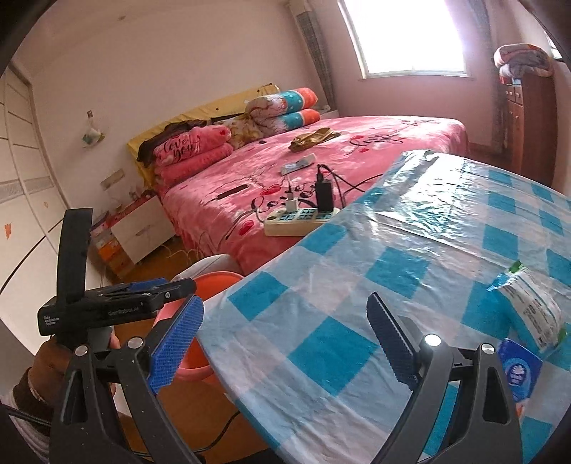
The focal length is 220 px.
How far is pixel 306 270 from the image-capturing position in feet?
0.810

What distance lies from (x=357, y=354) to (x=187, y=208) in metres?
1.036

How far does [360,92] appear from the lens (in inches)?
93.66

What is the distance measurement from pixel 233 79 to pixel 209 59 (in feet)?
1.311

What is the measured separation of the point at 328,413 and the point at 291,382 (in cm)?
4.1

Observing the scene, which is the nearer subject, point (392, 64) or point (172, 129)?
point (172, 129)

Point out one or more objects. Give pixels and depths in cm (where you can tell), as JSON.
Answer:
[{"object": "blue checked tablecloth", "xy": [357, 285], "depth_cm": 21.1}, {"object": "blue tissue pack", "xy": [518, 371]}]

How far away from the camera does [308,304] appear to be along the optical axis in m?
0.209

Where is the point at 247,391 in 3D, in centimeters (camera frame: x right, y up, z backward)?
(-3.3, -13.0, -14.9)

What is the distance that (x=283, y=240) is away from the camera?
47.7 cm

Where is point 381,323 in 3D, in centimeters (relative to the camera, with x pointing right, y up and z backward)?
(4.6, -4.3, -9.4)

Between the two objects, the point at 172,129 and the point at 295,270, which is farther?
the point at 172,129

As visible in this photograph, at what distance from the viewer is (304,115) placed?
77.47 inches

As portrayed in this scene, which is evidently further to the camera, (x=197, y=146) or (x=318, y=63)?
(x=318, y=63)

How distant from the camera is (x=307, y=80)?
8.506ft

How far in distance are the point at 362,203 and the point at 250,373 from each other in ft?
0.867

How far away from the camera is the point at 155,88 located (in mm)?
1530

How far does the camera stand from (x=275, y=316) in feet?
0.682
